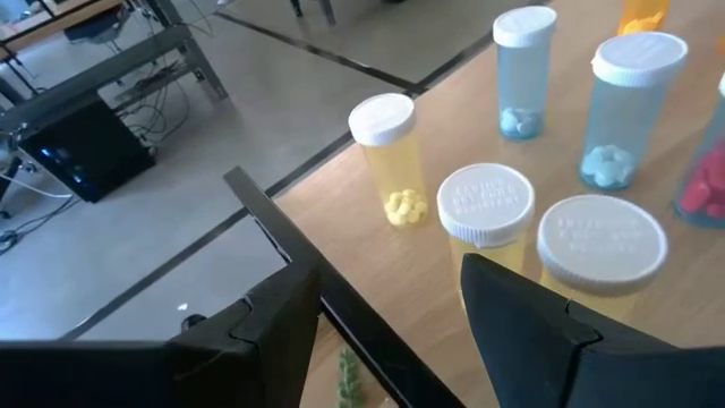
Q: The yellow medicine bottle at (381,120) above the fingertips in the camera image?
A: Yes
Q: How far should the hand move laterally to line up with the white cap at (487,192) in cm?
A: Right 2.6 cm
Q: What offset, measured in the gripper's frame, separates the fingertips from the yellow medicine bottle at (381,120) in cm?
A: Left 0.4 cm / up 3.8 cm / forward 5.1 cm
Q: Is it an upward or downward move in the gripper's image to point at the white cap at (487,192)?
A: Up
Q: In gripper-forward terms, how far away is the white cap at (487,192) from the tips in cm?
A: 0.7 cm
